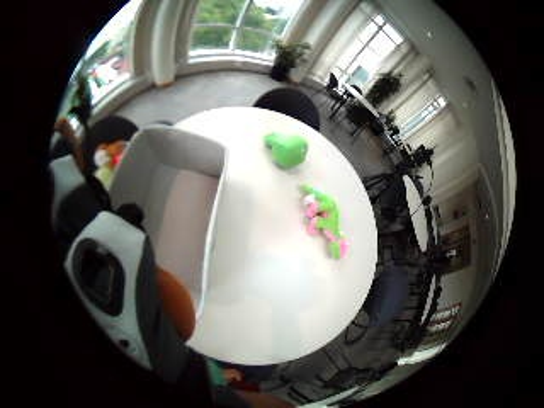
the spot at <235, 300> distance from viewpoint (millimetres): 219
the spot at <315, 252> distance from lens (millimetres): 320
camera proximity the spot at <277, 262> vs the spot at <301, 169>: spot at <277, 262>
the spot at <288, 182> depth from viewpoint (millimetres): 365
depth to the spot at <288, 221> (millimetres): 333
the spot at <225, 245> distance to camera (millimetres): 262
